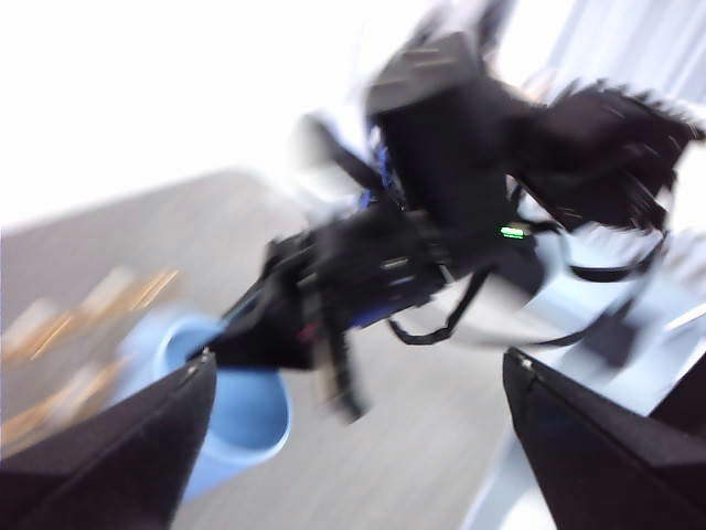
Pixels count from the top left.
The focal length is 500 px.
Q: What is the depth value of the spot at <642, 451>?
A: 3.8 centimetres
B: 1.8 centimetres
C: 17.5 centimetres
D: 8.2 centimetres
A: D
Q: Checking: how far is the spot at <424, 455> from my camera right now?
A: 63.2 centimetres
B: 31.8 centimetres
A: A
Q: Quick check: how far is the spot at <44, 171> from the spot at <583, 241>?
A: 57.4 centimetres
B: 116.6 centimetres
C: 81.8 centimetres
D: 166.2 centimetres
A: C
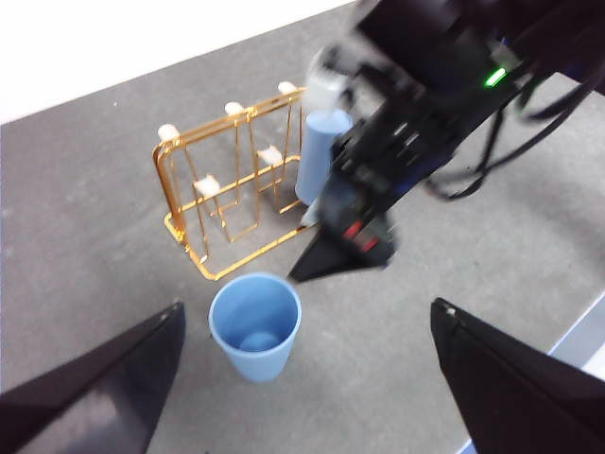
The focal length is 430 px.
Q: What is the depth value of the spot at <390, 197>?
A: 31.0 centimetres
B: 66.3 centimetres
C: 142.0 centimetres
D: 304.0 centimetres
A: A
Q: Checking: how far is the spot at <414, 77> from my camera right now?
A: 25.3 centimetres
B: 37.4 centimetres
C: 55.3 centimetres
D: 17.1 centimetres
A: A
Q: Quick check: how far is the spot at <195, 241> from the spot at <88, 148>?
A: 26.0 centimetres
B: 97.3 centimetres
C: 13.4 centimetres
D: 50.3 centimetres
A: A
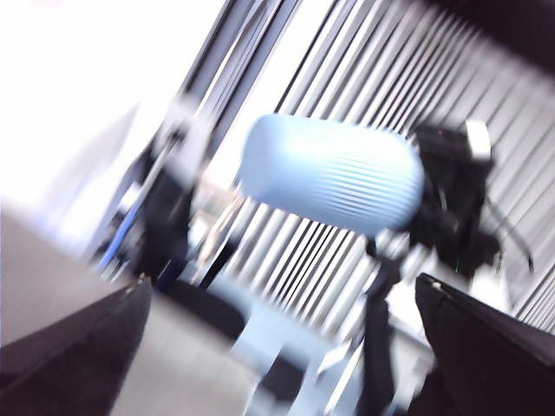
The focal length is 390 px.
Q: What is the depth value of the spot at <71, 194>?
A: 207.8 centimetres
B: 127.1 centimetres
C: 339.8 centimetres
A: B
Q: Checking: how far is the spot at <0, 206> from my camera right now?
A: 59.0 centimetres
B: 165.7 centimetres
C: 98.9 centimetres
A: C
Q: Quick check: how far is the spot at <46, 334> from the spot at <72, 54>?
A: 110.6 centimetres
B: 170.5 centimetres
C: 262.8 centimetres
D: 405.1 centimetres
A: A
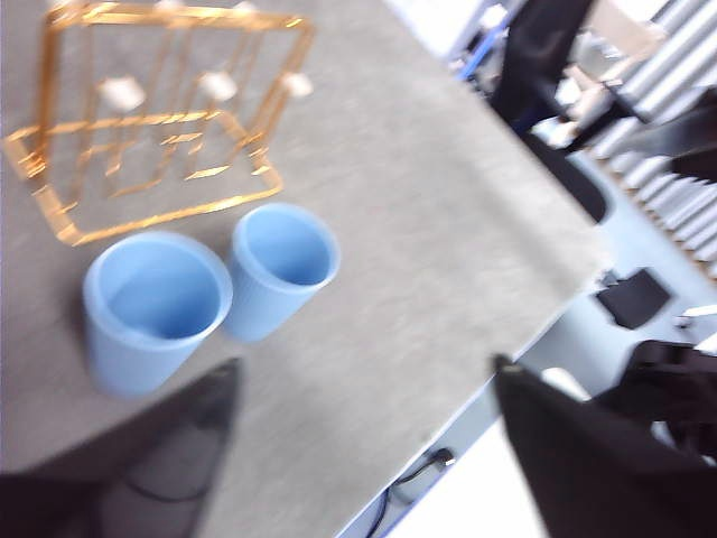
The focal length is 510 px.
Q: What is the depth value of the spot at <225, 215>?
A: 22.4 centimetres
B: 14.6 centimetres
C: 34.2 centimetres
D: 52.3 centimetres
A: D
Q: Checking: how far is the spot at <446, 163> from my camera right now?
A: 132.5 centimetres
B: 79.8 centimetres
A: B
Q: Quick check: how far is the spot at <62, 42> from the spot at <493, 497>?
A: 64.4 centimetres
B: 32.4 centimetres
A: A
